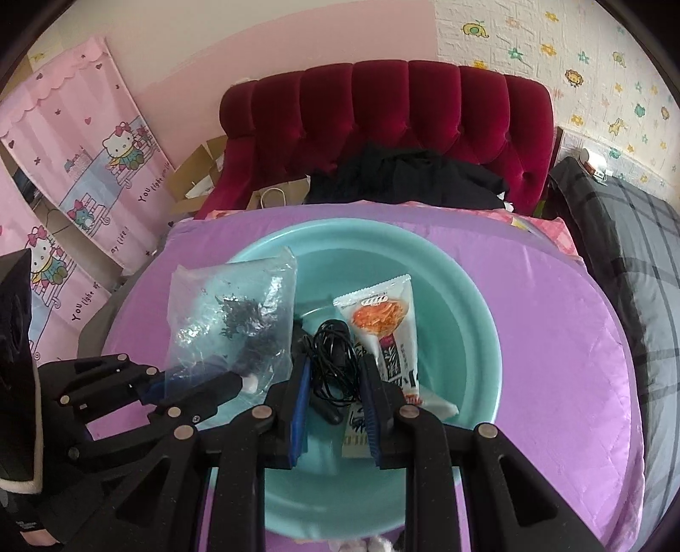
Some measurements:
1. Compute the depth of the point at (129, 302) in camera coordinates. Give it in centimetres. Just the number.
36.7
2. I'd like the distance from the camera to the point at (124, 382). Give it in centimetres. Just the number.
10.5
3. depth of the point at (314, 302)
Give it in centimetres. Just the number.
28.8
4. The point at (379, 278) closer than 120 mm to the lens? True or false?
False.
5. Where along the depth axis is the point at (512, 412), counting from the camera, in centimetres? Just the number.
20.1
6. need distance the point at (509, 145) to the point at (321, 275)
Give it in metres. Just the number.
0.846
